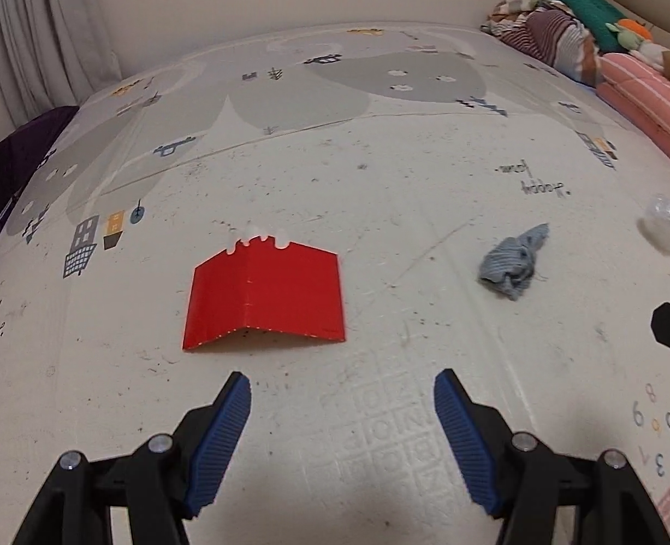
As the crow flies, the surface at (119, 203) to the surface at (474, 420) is 470 mm.
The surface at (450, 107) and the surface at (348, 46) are 487 mm apart.
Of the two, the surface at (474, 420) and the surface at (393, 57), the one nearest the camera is the surface at (474, 420).
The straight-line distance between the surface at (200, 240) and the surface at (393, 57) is 672 mm.
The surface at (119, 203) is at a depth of 383 mm.
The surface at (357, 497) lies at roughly 192 mm from the camera.
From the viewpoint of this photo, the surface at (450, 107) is 472 mm away.
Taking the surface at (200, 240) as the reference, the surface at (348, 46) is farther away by 433 mm.
